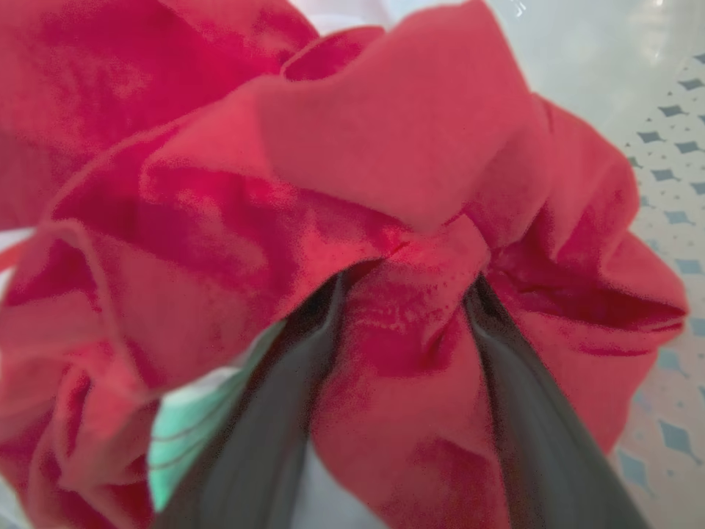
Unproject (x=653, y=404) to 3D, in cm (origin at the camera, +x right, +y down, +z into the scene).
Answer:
(8.7, 4.1, 9.3)

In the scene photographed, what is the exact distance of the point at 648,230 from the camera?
12.1 cm

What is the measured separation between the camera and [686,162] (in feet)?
0.391

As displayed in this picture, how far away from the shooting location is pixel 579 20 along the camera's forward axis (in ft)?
0.432

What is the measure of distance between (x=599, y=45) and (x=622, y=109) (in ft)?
0.099

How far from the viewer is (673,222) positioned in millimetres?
115

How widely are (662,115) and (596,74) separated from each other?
33 mm

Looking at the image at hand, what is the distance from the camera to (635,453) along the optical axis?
91 mm

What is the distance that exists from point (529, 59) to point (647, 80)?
5.5 cm

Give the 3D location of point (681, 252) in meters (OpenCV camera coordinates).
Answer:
(0.111, -0.004, 0.108)

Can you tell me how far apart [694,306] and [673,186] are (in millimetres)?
52

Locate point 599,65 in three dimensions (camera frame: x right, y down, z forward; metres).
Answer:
(0.106, -0.086, 0.138)

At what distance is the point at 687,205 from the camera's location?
113mm

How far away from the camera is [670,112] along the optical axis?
131 mm

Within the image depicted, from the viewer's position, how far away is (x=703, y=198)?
0.357 feet

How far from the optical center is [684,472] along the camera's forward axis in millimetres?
80
